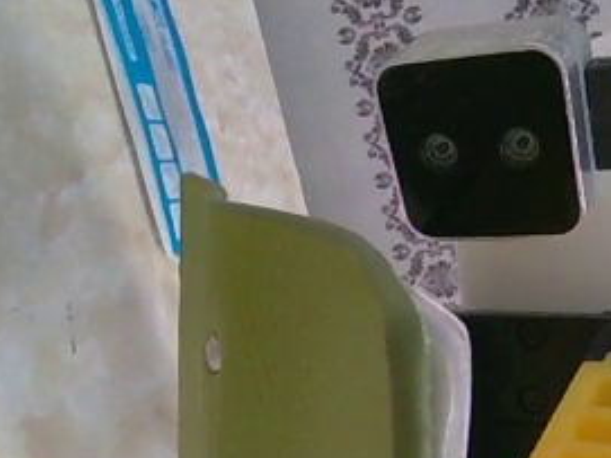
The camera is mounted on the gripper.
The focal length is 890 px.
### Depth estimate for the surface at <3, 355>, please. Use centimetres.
about 32.2 centimetres

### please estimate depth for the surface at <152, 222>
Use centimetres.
about 44.8 centimetres

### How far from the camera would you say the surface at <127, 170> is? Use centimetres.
about 43.8 centimetres

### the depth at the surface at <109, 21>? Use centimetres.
about 45.4 centimetres

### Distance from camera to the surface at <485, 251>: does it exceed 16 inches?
no

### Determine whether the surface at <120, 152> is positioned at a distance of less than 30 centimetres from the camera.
no

